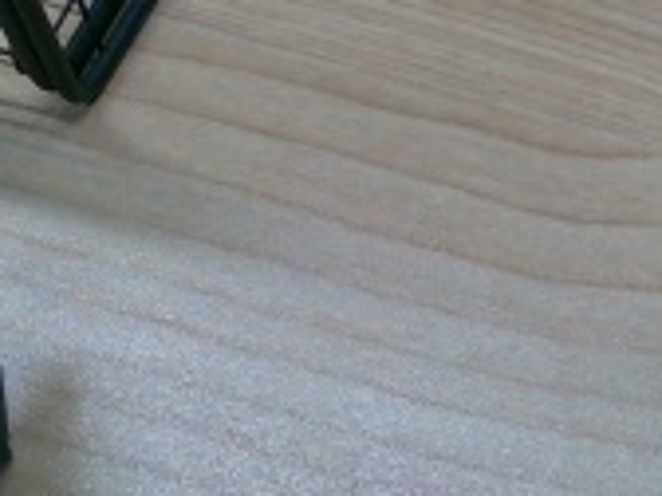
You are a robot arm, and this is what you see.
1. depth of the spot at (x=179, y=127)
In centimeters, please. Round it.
12 cm
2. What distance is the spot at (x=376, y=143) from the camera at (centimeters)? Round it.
11 cm
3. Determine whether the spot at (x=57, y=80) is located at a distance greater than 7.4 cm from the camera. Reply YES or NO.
YES
